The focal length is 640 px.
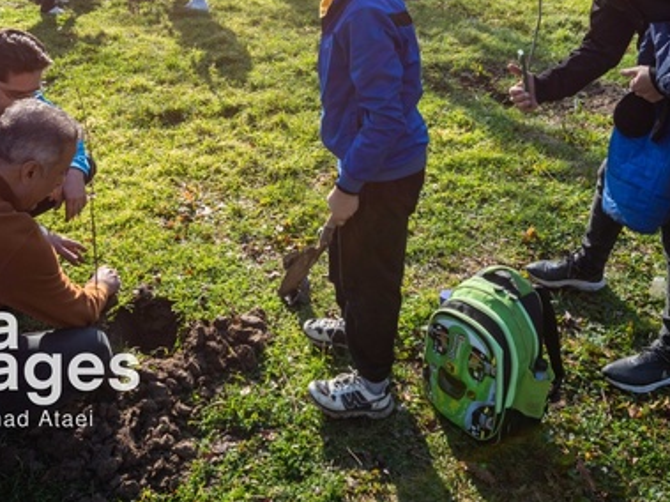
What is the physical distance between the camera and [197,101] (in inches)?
247

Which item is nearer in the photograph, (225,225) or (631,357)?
(631,357)

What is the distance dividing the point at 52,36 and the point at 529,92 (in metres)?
7.24

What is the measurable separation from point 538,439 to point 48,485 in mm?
1975

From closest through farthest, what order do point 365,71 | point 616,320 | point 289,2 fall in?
point 365,71
point 616,320
point 289,2

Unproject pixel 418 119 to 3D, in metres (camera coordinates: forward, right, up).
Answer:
(2.41, 0.32, 0.51)

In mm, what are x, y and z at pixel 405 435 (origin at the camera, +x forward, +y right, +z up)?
(2837, 314, -795)

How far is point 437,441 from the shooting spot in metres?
2.80

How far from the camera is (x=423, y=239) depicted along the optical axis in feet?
13.5

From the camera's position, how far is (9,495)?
258 cm

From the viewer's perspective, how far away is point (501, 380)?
2.49 metres

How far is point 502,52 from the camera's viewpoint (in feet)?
24.5

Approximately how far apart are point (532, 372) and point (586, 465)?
487mm

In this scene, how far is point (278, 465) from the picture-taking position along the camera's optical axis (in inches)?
108

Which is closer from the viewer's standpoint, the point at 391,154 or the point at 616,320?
the point at 391,154

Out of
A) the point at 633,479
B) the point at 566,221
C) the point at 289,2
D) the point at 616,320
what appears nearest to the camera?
the point at 633,479

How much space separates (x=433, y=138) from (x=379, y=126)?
11.2 feet

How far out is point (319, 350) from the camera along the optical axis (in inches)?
130

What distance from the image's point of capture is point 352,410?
286cm

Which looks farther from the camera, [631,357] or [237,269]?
[237,269]

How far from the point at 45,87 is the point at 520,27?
5.99 meters

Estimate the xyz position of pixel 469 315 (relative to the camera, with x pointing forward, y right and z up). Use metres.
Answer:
(2.59, 0.55, -0.26)

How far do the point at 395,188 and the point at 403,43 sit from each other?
53cm
